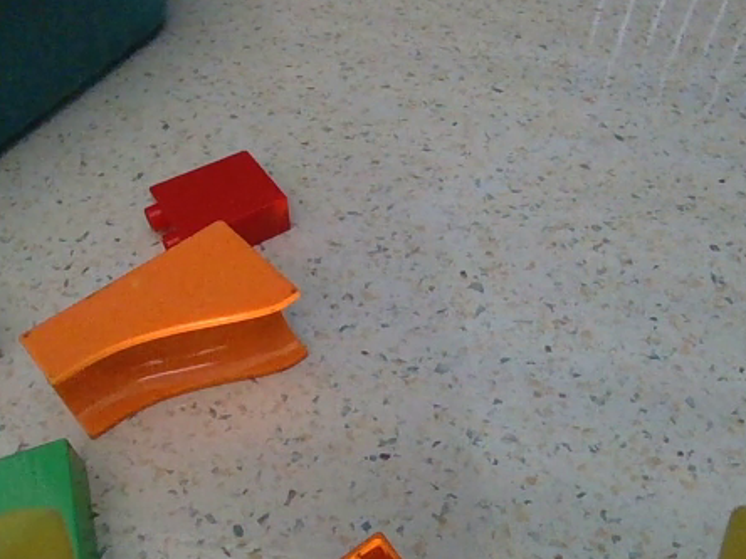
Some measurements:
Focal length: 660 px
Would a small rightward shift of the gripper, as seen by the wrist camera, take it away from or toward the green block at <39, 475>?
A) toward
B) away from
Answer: B
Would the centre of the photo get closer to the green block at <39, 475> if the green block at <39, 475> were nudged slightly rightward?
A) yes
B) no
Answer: A
